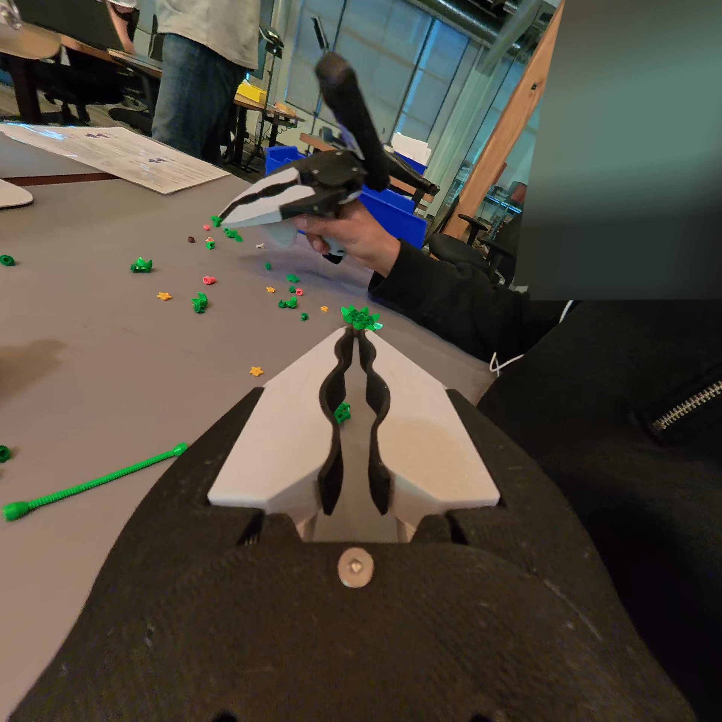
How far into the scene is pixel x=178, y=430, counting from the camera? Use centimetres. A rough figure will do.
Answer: 18
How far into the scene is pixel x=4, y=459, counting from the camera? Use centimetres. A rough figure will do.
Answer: 14
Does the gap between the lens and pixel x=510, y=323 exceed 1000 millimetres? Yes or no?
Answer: no
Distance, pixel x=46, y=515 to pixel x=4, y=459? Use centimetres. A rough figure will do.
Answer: 4
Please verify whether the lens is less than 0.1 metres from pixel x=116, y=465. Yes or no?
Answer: no
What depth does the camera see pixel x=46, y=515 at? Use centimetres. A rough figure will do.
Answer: 13
